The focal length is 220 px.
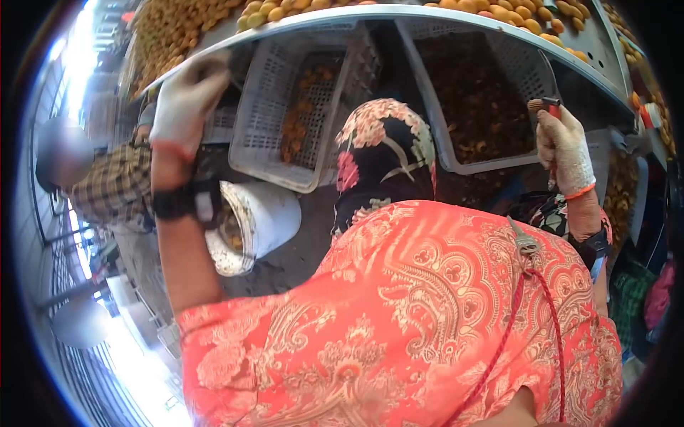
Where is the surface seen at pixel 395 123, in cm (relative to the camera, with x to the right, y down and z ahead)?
(5.9, -11.1, 26.2)

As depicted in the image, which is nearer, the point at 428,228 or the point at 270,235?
the point at 428,228

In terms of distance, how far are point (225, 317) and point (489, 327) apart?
0.234m

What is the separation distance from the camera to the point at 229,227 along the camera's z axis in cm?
79.1

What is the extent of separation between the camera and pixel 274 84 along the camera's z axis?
0.671m

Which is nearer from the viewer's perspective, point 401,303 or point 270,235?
point 401,303

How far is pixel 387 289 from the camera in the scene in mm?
150

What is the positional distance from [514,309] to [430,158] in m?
0.245

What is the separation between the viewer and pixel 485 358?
0.320ft

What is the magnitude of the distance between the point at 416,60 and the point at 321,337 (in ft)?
1.732

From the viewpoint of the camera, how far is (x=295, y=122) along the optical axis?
0.802m

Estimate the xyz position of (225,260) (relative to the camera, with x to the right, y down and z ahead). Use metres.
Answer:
(-0.468, 0.191, 0.717)

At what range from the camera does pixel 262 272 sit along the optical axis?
3.574ft

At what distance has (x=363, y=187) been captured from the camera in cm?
30.4

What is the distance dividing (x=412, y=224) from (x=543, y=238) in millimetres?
147

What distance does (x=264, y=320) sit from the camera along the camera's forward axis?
15.7 centimetres

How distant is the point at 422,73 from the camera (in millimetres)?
396

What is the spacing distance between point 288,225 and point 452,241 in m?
0.730

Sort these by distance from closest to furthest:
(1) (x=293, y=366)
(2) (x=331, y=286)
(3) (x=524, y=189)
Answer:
(1) (x=293, y=366), (2) (x=331, y=286), (3) (x=524, y=189)

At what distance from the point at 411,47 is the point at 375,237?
18.23 inches

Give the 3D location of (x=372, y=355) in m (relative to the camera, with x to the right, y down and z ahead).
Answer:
(0.015, 0.093, 0.117)

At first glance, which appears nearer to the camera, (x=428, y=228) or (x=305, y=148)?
(x=428, y=228)

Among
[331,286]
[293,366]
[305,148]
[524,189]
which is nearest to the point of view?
[293,366]
